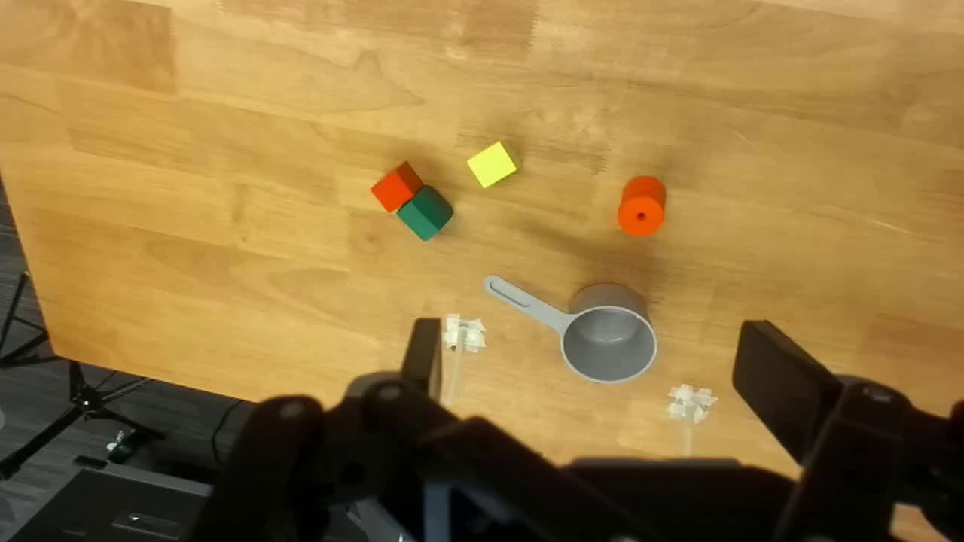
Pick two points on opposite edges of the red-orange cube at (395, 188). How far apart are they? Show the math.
True size ~ 4.4 cm
Opposite edges: (378, 202), (416, 173)
Size in pixels = sqrt((416 - 378)**2 + (202 - 173)**2) = 48 px
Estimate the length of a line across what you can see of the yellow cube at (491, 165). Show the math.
True size ~ 3.6 cm
Opposite edges: (474, 176), (509, 154)
Size in pixels = sqrt((509 - 474)**2 + (176 - 154)**2) = 41 px
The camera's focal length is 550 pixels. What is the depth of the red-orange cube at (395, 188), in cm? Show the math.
Depth = focal length * true size / size in pixels = 550 * 4.4 / 48 = 50.4 cm
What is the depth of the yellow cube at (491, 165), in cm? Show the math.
Depth = focal length * true size / size in pixels = 550 * 3.6 / 41 = 48.3 cm
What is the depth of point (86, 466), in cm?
169.2
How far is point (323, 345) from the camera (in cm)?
63.8
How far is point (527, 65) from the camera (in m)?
0.459
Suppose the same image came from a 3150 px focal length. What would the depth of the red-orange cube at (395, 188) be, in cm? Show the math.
Depth = focal length * true size / size in pixels = 3150 * 4.4 / 48 = 288.8 cm
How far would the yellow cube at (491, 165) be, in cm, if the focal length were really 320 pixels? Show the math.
Depth = focal length * true size / size in pixels = 320 * 3.6 / 41 = 28.1 cm
